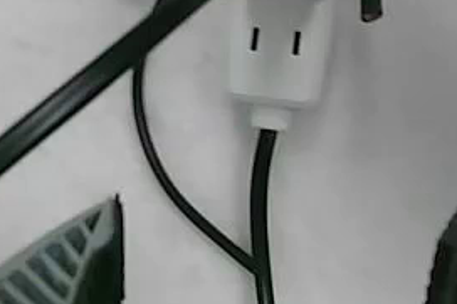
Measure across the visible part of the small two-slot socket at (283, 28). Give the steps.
Physical size ≈ 3.0 cm
Opposite edges: (231, 28), (330, 28)
Size in the image = 330 - 231 = 99 px
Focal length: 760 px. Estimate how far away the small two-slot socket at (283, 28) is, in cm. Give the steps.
Distance from the camera = focal length × physical size / size in the image = 760 × 3.0 / 99 = 23.0 cm
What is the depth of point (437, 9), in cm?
22.2
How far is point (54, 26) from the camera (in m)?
0.251
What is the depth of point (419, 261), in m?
0.221
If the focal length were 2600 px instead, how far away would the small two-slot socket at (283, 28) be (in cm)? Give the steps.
Distance from the camera = focal length × physical size / size in the image = 2600 × 3.0 / 99 = 78.8 cm
